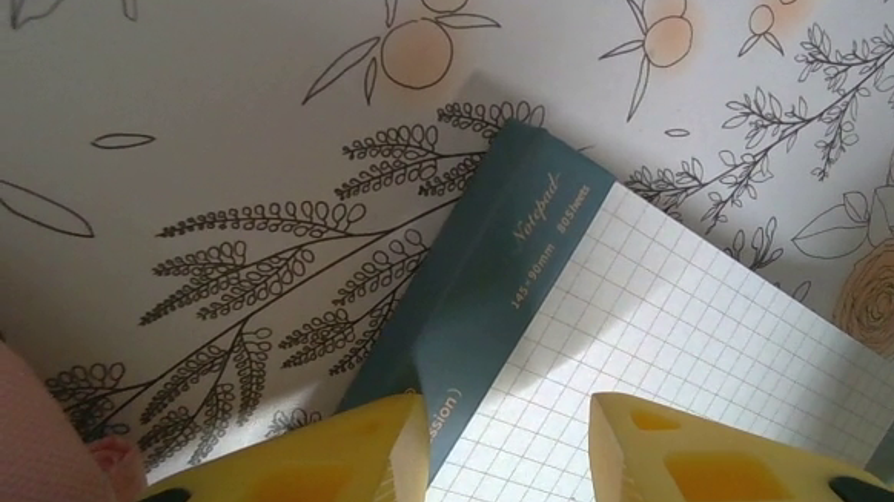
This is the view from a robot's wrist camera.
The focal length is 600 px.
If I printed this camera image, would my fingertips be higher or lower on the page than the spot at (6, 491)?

higher

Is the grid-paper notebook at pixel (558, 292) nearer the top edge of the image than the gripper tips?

yes

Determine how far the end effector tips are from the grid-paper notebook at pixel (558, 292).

~0.022 metres

